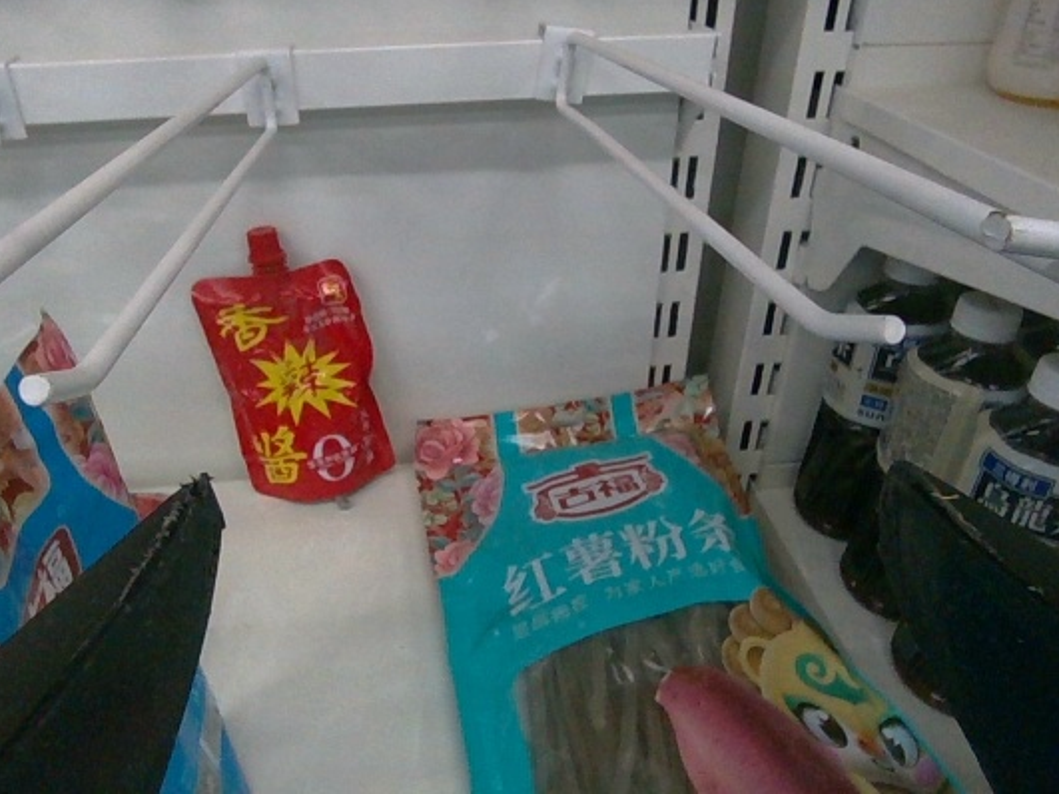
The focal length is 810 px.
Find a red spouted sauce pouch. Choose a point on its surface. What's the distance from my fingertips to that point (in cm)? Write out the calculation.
Where the fingertips would meet: pixel (543, 517), depth ≈ 10.0 cm
Red spouted sauce pouch: pixel (292, 372), depth ≈ 48.3 cm
Forward = object depth - fingertip depth = 48.3 - 10.0 = 38.3 cm
Right of the fingertips ≈ -11.8 cm
Down from the fingertips ≈ -0.1 cm
Distance = sqrt(forward^2 + right^2 + down^2) = sqrt(38.3^2 + (-11.8)^2 + (-0.1)^2) = 40.1 cm
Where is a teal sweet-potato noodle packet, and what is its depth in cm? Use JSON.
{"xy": [635, 617], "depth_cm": 37.4}
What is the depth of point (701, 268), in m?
0.54
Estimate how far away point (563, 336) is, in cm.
51.9
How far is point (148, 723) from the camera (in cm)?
8.1
